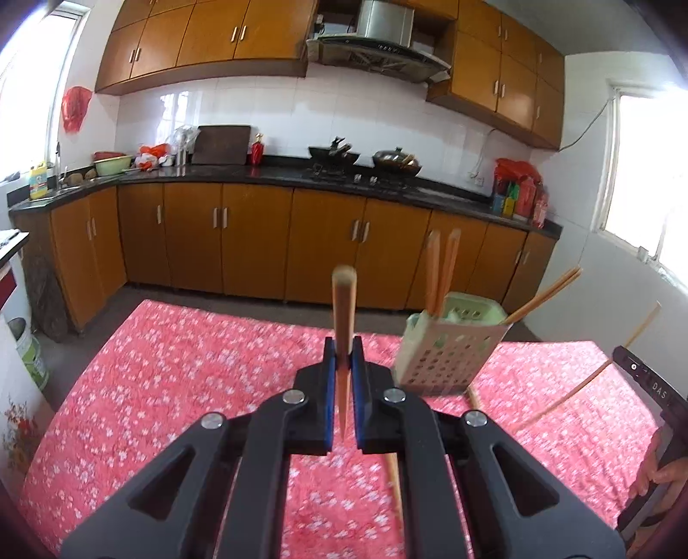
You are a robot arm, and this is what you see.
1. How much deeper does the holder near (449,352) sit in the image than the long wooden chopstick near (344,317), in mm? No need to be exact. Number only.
209
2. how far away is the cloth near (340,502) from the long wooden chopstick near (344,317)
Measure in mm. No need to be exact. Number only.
231
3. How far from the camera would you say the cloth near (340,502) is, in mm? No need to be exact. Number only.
198
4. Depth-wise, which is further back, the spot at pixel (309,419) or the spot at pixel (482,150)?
spot at pixel (482,150)
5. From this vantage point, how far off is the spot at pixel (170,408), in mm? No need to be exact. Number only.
247
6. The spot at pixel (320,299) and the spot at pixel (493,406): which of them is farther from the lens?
spot at pixel (320,299)
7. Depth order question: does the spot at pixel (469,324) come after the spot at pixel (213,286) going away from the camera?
No.
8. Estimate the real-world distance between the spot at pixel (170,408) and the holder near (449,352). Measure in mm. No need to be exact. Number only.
359
